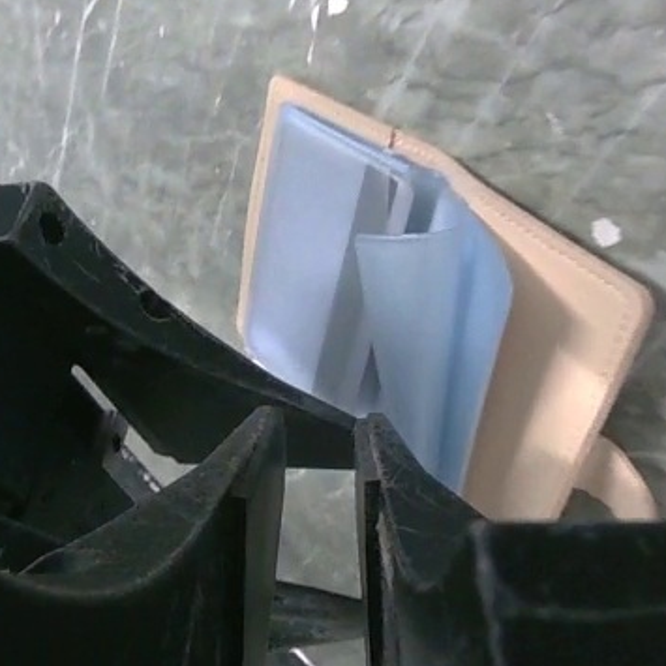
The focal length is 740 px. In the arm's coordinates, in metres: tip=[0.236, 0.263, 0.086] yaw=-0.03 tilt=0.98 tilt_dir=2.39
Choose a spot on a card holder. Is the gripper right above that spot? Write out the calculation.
Card holder: pixel (419, 333)
Going straight down, the gripper lands at: (489, 360)
Offset right in the picture ≈ -0.022 m
Offset up in the picture ≈ 0.001 m
Picture right, in the arm's axes = (cos(yaw), sin(yaw)) = (cos(-0.03), sin(-0.03)) = (1.000, -0.030)
Picture up, in the arm's axes = (-sin(yaw), cos(yaw)) = (0.030, 1.000)
Move = offset right × picture right + offset up × picture up = -0.022 × (1.000, -0.030) + 0.001 × (0.030, 1.000) = (-0.022, 0.002) m
New position = tip + move = (0.236, 0.263) + (-0.022, 0.002) = (0.214, 0.265) m
Distance to move = √((-0.022)² + 0.002²) = 0.022 m
Lined up (within 0.02 m)? 0.022 ≥ 0.02, so no
